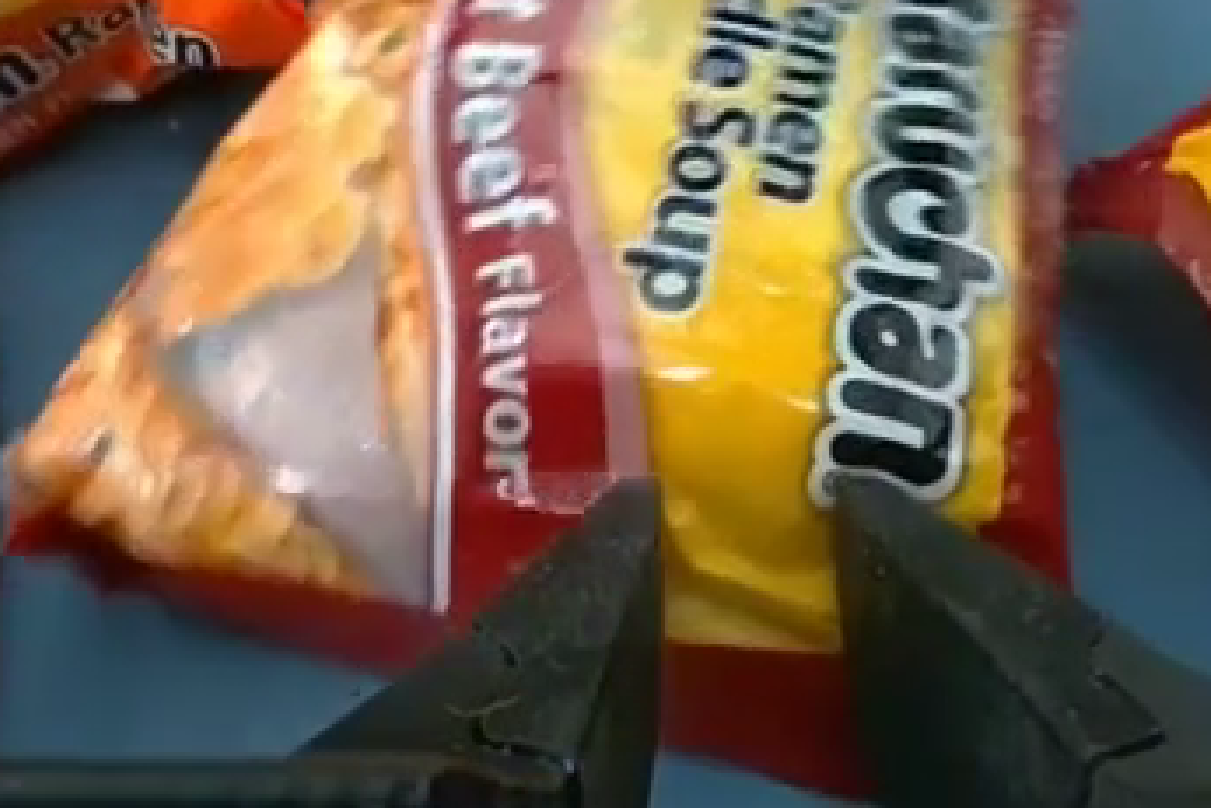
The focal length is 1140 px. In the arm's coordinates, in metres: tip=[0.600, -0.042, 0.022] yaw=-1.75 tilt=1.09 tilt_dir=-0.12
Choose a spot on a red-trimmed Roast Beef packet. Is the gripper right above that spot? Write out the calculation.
Red-trimmed Roast Beef packet: pixel (677, 215)
Going straight down, the gripper lands at: (755, 526)
Error right in the image ≈ -0.005 m
Error up in the image ≈ 0.024 m
Image right, in the arm's axes = (cos(yaw), sin(yaw)) = (cos(-1.75), sin(-1.75)) = (-0.178, -0.984)
Image up, in the arm's axes = (-sin(yaw), cos(yaw)) = (0.984, -0.178)
Move = error right × image right + error up × image up = -0.005 × (-0.178, -0.984) + 0.024 × (0.984, -0.178) = (0.025, 0.001) m
Goal = tip + move = (0.600, -0.042) + (0.025, 0.001) = (0.625, -0.041) m
Length of the move = √(0.025² + 0.001²) = 0.025 m
Lined up (within 0.02 m)? 0.025 ≥ 0.02, so no
